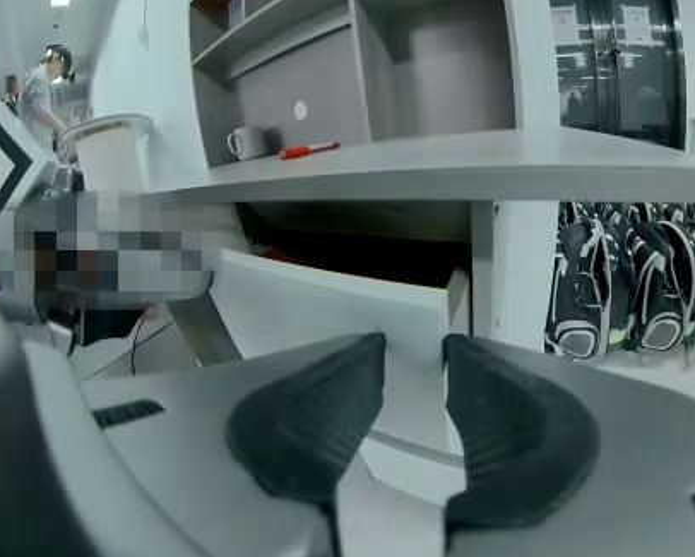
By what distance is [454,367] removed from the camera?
0.338ft

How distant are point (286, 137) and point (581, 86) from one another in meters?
3.012

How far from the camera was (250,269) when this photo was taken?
15.9 centimetres

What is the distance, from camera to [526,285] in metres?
0.474

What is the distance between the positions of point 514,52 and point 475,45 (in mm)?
129

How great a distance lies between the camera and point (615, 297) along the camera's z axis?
18.62 inches

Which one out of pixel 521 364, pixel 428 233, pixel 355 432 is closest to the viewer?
pixel 521 364

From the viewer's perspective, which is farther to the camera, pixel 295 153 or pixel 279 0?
pixel 279 0

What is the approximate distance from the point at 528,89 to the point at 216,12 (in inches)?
38.04

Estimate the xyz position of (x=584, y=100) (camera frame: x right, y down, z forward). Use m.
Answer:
(2.370, -1.750, 1.482)

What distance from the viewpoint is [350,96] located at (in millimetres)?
508

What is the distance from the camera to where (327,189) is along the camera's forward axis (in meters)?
0.103

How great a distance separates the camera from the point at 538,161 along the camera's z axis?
0.060 metres

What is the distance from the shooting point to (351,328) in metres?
0.130

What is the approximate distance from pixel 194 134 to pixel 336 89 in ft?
2.676

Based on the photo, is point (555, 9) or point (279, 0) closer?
point (279, 0)

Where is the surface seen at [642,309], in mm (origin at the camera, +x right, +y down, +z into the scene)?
(798, 152, 444)

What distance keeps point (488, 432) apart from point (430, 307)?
52mm

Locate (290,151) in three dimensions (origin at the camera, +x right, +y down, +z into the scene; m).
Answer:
(-0.070, -0.137, 0.272)

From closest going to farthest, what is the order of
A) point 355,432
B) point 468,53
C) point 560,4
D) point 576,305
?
point 355,432
point 468,53
point 576,305
point 560,4

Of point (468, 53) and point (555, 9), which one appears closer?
point (468, 53)

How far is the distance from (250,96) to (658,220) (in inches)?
59.82

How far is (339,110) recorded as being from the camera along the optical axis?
54.4 cm
